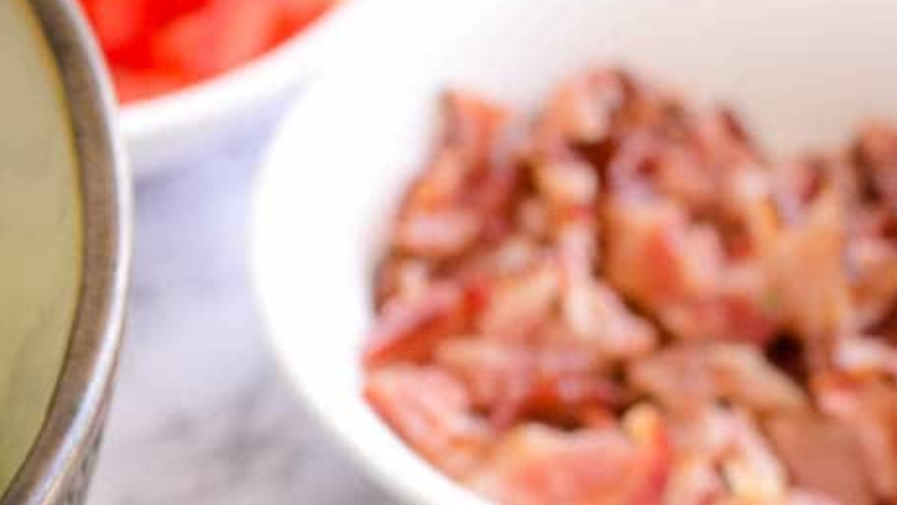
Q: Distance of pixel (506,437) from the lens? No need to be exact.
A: The depth is 557 millimeters.
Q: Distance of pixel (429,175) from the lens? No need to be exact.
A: The depth is 587 millimeters.
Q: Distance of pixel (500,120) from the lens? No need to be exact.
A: The depth is 591 millimeters.
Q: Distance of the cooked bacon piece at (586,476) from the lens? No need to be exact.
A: The depth is 547 millimeters.
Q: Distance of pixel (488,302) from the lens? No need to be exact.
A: The depth is 573 millimeters.
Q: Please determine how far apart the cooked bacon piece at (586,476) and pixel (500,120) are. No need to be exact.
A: roughly 72 millimeters
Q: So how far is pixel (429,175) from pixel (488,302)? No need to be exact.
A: About 26 millimeters, straight-line.
